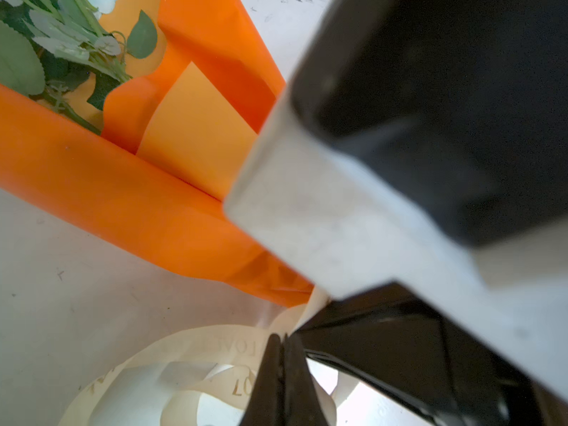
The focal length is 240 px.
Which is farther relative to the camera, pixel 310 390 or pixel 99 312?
pixel 99 312

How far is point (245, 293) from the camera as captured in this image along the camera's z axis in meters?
0.186

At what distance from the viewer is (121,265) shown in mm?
180

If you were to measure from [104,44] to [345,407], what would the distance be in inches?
13.19

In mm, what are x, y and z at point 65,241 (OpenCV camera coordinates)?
(-164, 20, 179)

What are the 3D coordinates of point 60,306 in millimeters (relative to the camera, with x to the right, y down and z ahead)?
(-158, 62, 168)

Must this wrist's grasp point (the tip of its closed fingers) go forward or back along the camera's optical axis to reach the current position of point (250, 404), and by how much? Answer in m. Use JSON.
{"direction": "back", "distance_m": 0.032}

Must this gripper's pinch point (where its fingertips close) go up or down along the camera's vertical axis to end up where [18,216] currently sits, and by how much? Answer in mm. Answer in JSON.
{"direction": "up", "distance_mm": 49}

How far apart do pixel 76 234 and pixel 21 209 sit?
4.5 centimetres

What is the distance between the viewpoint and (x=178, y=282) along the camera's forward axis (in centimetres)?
18.1

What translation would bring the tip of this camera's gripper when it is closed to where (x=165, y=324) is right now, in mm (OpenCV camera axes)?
(-86, 25, 79)

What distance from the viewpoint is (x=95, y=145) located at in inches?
5.29

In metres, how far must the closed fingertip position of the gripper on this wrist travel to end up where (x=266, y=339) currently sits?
0.056

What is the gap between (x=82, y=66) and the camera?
0.199 metres

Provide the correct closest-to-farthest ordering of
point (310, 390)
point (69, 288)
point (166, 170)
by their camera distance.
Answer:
point (310, 390), point (166, 170), point (69, 288)

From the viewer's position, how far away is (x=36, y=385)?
15.5cm

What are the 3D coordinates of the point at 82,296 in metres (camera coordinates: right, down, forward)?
(-0.146, 0.056, 0.171)

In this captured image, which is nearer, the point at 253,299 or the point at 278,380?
the point at 278,380

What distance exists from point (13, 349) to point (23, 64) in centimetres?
19.7

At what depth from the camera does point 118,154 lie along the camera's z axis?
13.8 centimetres

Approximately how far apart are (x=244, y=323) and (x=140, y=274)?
0.086m

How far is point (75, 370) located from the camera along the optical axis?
0.526ft

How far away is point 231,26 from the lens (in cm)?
16.0

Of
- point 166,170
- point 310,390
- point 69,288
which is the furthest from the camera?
point 69,288

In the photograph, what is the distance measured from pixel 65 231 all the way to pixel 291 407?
0.687 ft

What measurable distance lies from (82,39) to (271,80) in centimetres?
16.2

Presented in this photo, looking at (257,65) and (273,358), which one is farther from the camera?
(257,65)
